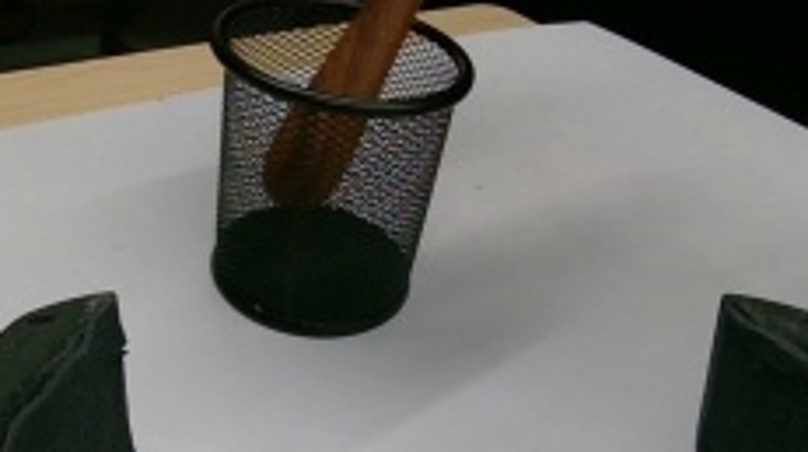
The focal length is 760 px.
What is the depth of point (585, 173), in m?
0.430
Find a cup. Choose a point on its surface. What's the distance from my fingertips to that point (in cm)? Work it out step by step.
Where the fingertips would meet: pixel (434, 349), depth ≈ 11.2 cm
Cup: pixel (313, 257), depth ≈ 27.3 cm
Ahead = object depth - fingertip depth = 27.3 - 11.2 = 16.1 cm
Right of the fingertips ≈ -2.9 cm
Down from the fingertips ≈ -3.0 cm
Straight-line distance = sqrt(ahead^2 + right^2 + down^2) = sqrt(16.1^2 + (-2.9)^2 + (-3.0)^2) = 16.6 cm
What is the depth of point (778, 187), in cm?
45.7
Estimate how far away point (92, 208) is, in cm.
33.4
